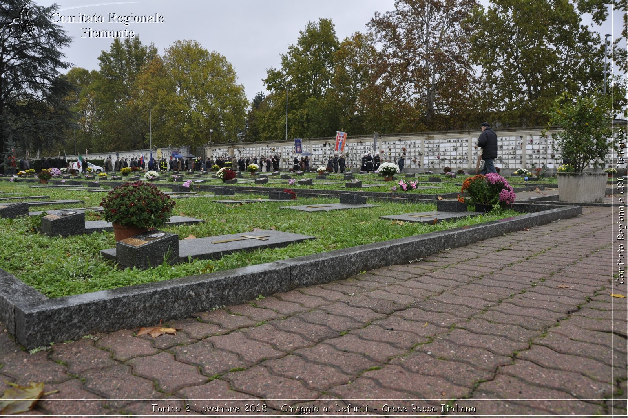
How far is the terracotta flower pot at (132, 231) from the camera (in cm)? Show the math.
Opposite edges: (114, 235), (147, 229)
Physical size ~ 36.2 cm
Apparent size = sqrt((147 - 114)**2 + (235 - 229)**2) = 34 px
Focal length ~ 440 px
Depth = focal length * physical size / apparent size = 440 * 36.2 / 34 = 468.5 cm
